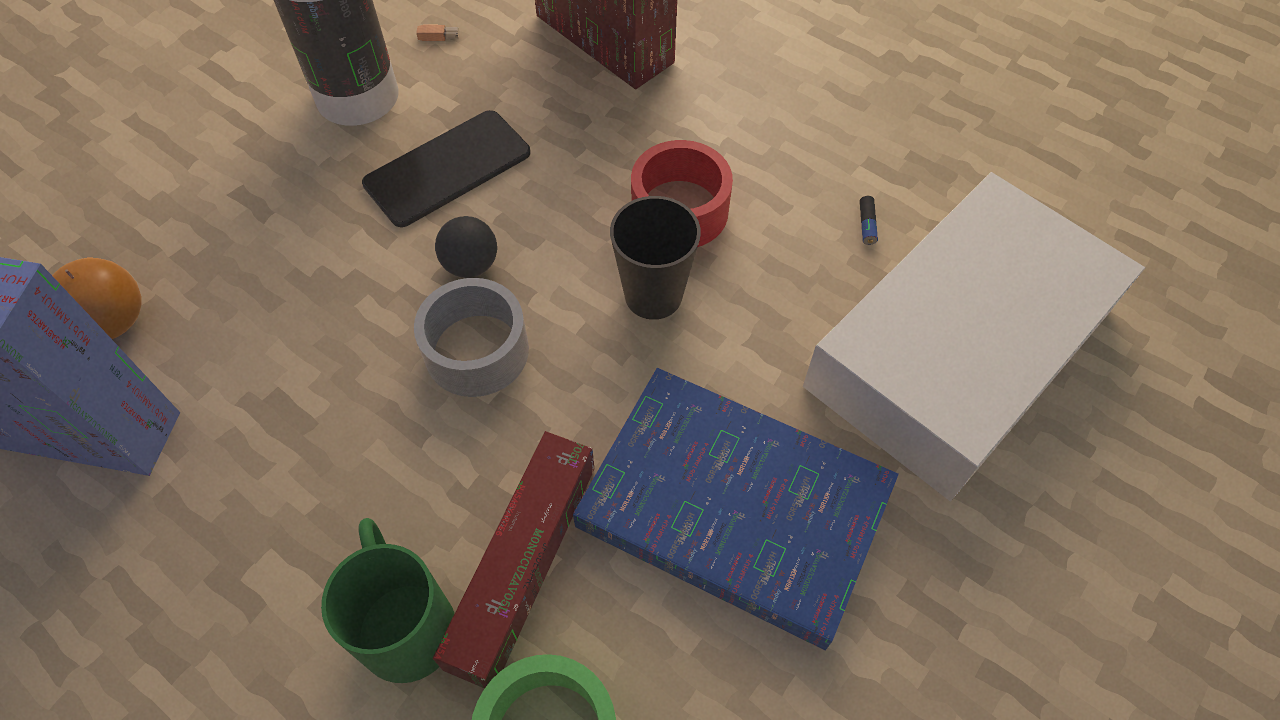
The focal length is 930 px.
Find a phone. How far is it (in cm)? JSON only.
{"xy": [445, 168], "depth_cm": 93.6}
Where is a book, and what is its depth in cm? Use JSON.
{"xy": [738, 506], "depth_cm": 73.3}
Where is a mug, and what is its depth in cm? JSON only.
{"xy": [386, 608], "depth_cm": 71.7}
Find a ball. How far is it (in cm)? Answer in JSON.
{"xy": [466, 246], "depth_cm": 83.4}
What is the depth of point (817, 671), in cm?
69.8
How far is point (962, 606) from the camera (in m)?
0.723
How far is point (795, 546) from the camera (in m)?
0.716
